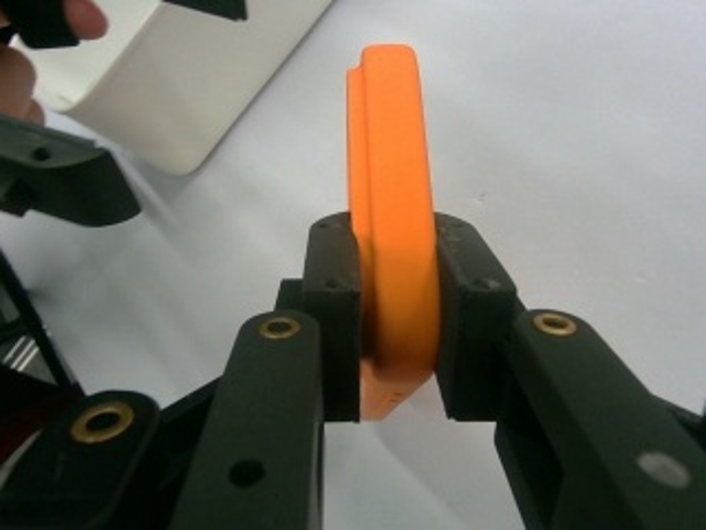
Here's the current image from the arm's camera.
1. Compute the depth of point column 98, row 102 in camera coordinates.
25.1 cm
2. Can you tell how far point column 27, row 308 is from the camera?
36.6 cm
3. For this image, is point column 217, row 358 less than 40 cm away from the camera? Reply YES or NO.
YES
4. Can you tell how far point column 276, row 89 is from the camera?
32.7 cm
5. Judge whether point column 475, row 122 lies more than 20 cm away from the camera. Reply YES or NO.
YES
